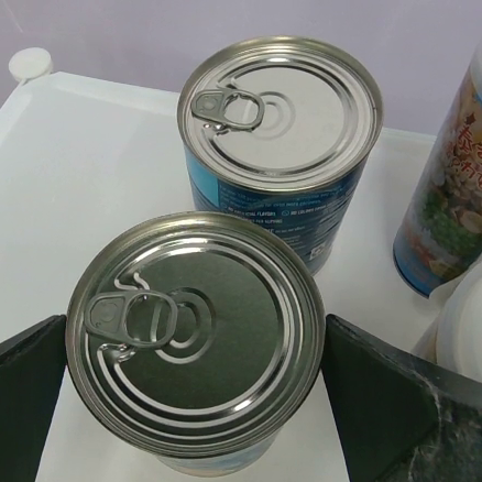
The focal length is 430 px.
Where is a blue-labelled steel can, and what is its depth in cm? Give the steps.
Location: (281, 112)
Edge pixels: (180, 100), (359, 174)
Apparent size = √((359 − 180)² + (174 − 100)²) = 194 px
True size ≈ 8.4 cm
Depth = focal length × true size / apparent size = 430 × 8.4 / 194 = 18.6 cm
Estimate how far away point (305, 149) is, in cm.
17.6
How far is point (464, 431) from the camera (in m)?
0.07
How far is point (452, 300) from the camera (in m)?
0.11
